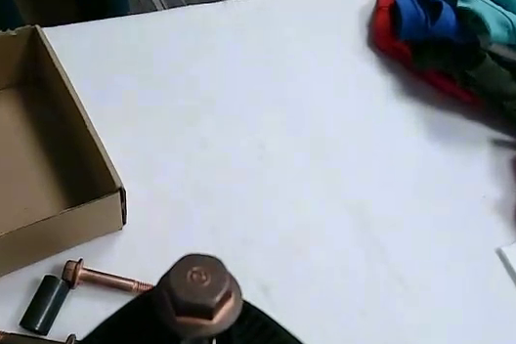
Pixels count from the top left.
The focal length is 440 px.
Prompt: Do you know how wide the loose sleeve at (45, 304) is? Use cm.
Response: Around 1.7 cm

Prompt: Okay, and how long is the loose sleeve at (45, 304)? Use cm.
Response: Around 3.6 cm

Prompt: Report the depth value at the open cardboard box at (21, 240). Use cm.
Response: Around 26.5 cm

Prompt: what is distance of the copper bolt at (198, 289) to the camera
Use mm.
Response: Around 107 mm

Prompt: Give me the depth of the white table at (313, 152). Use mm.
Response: Around 385 mm

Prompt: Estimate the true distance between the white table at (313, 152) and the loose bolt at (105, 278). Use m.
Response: Around 0.208 m

